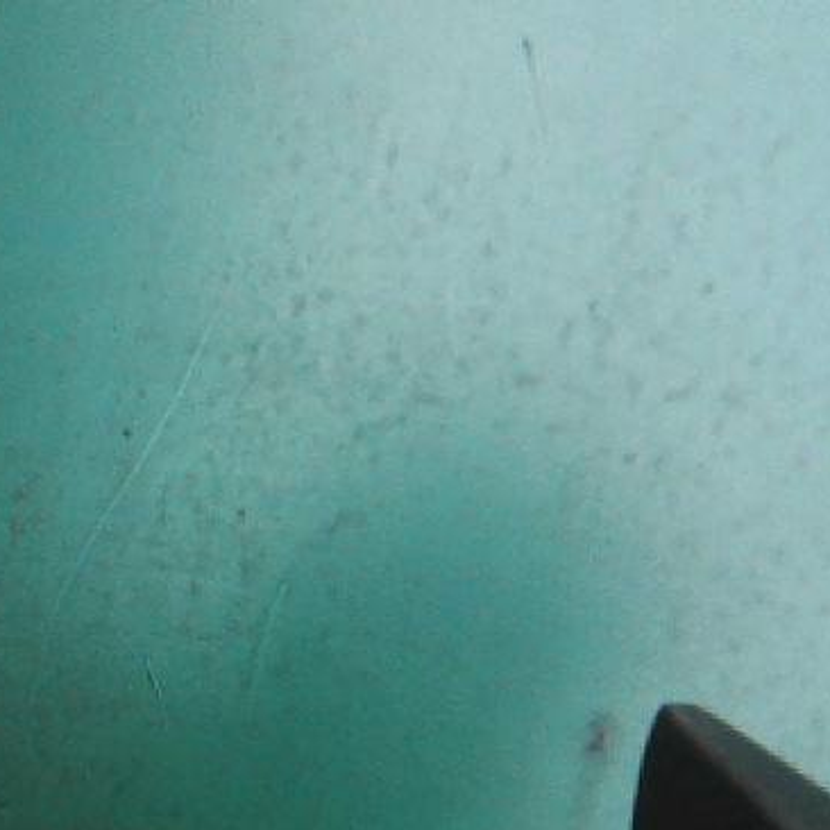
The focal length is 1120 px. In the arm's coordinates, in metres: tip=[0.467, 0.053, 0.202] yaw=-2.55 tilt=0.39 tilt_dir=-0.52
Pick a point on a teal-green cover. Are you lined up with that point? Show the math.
Teal-green cover: pixel (275, 413)
Where the gripper would land: (360, 636)
Gap right in the image ≈ -0.019 m
Gap up in the image ≈ 0.047 m
Image right, in the arm's axes = (cos(yaw), sin(yaw)) = (cos(-2.55), sin(-2.55)) = (-0.830, -0.558)
Image up, in the arm's axes = (-sin(yaw), cos(yaw)) = (0.558, -0.830)
Move = gap right * image right + gap up * image up = -0.019 * (-0.830, -0.558) + 0.047 * (0.558, -0.830) = (0.042, -0.028) m
Goal = tip + move = (0.467, 0.053) + (0.042, -0.028) = (0.509, 0.025) m
Distance to move = sqrt(0.042^2 + (-0.028)^2) = 0.050 m
Lined up (within 0.02 m)? 0.050 >= 0.02, so no
